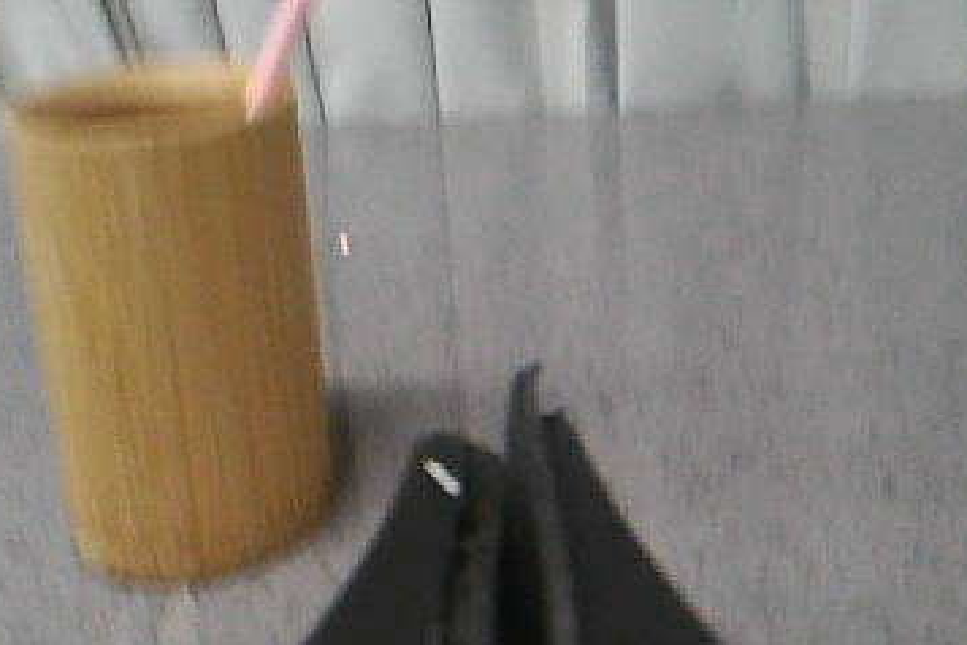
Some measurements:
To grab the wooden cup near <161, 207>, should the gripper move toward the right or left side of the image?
left

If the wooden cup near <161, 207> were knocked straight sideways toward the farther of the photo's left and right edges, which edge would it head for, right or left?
right

